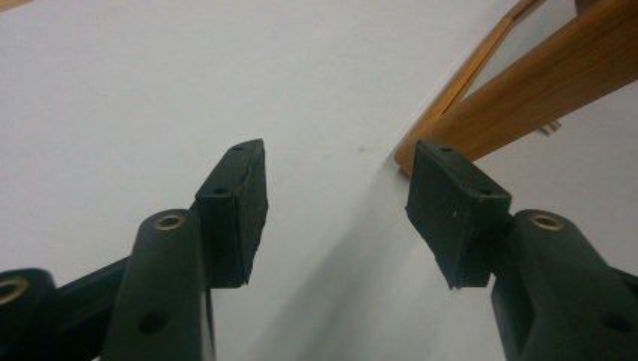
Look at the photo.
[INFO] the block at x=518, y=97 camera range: 10.6 cm.
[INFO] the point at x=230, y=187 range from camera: 7.9 cm.
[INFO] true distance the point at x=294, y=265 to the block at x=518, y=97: 10.4 cm.
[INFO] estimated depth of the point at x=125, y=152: 17.4 cm.
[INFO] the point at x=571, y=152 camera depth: 18.1 cm.
